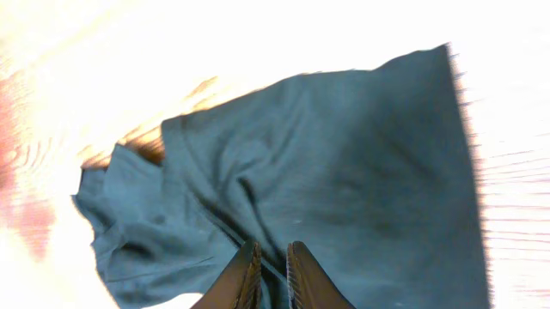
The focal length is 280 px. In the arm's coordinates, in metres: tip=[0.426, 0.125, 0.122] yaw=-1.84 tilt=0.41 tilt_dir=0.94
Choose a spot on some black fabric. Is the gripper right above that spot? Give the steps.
Black fabric: at (323, 163)
Where the gripper would land: (338, 155)
Error right in the picture ≈ -0.011 m
Error up in the picture ≈ -0.008 m
Picture right, in the arm's axes = (cos(yaw), sin(yaw)) = (cos(-1.84), sin(-1.84)) = (-0.266, -0.964)
Picture up, in the arm's axes = (-sin(yaw), cos(yaw)) = (0.964, -0.266)
Move = error right × picture right + error up × picture up = -0.011 × (-0.266, -0.964) + (-0.008) × (0.964, -0.266) = (-0.005, 0.013) m
Goal = tip + move = (0.426, 0.125) + (-0.005, 0.013) = (0.421, 0.138) m
Length of the move = √((-0.005)² + 0.013²) = 0.014 m
Lined up (within 0.02 m)? 0.014 < 0.02, so yes
